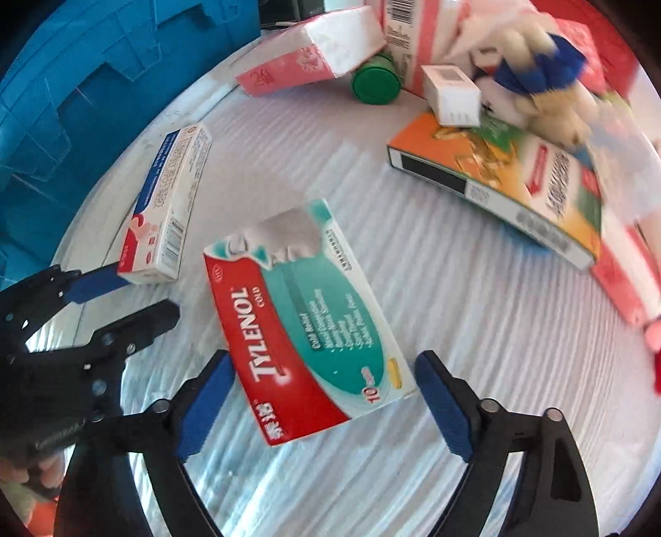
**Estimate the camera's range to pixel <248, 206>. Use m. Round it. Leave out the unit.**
0.15

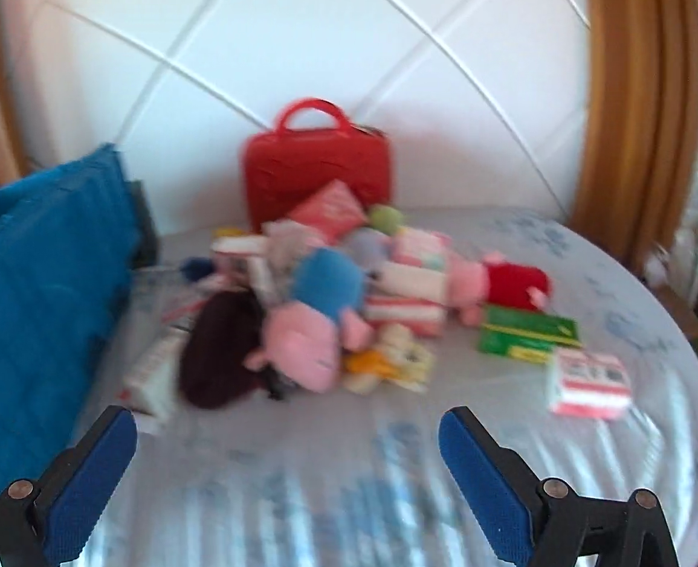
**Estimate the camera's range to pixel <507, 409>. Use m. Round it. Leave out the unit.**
0.45

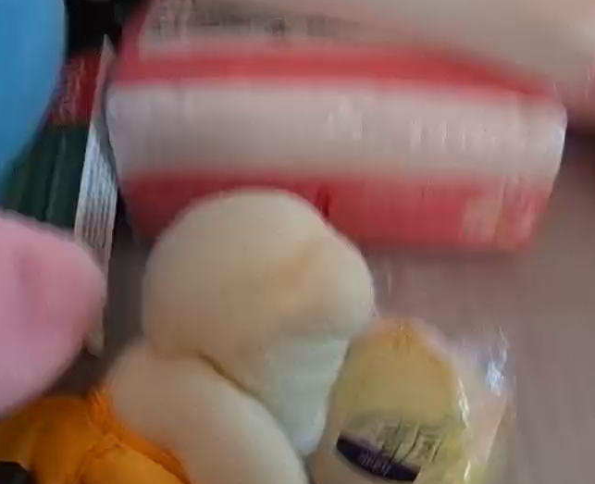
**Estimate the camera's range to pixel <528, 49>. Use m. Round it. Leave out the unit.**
0.12

